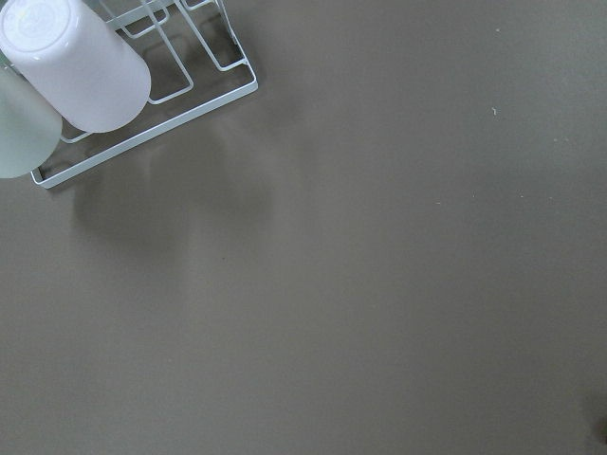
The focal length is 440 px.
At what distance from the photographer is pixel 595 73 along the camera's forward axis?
1.377 feet

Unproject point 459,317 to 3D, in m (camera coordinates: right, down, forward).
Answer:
(0.134, 0.075, 0.380)

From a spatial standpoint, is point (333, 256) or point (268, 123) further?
point (268, 123)

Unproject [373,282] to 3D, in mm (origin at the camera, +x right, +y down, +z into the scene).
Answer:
(61, 47, 390)

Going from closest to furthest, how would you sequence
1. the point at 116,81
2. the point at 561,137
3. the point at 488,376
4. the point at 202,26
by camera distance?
the point at 116,81, the point at 488,376, the point at 561,137, the point at 202,26

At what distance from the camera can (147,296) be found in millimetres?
398

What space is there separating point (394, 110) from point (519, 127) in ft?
0.384

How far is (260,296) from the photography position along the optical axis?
393 mm

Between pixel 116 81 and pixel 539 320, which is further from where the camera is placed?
pixel 539 320

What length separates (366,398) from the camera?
370 mm

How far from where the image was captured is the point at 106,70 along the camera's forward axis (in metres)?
0.303

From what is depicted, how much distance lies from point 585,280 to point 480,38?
24.8 centimetres

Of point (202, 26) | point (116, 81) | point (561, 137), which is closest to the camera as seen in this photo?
point (116, 81)

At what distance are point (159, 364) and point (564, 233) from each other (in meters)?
0.374

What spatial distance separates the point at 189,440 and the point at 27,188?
283 millimetres

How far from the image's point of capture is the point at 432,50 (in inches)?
17.07

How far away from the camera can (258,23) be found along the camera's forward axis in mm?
450

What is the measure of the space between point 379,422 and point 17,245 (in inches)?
14.42

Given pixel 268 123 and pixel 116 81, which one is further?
pixel 268 123

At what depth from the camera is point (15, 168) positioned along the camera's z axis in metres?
0.329

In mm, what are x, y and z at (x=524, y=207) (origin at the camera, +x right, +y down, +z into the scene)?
(199, -21, 397)

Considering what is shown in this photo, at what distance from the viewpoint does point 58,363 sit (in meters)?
0.390

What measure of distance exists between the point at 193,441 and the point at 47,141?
10.53 inches
